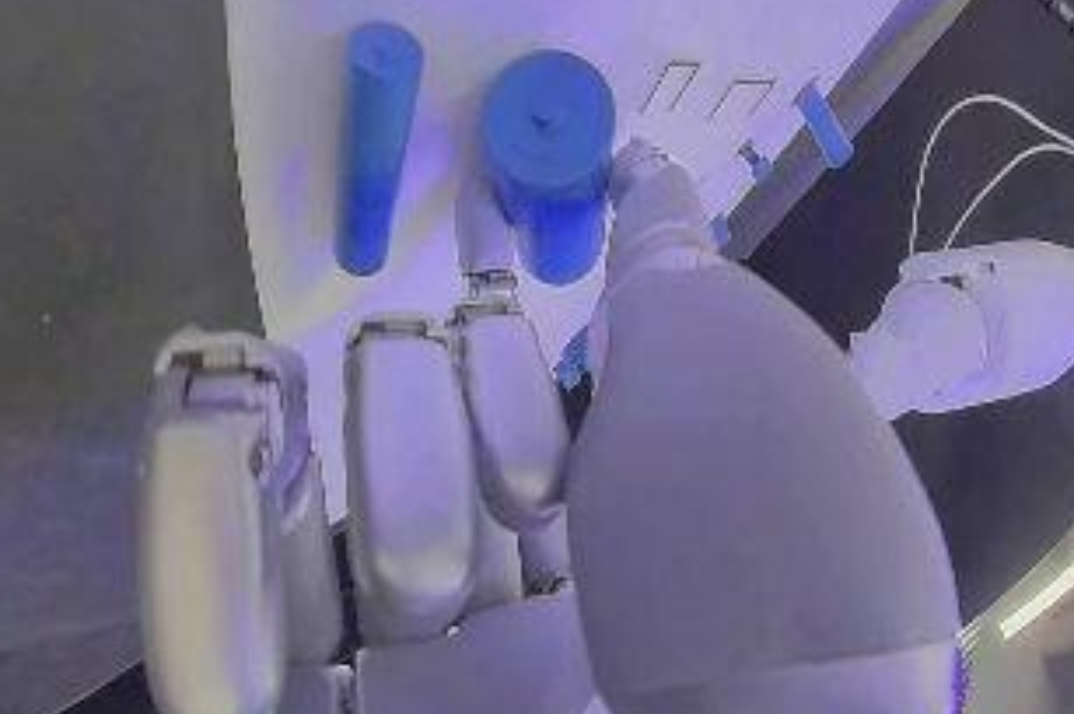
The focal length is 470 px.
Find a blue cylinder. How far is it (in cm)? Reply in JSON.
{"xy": [386, 64], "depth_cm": 7.3}
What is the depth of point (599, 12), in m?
0.114
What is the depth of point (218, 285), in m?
0.096
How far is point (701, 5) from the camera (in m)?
0.138
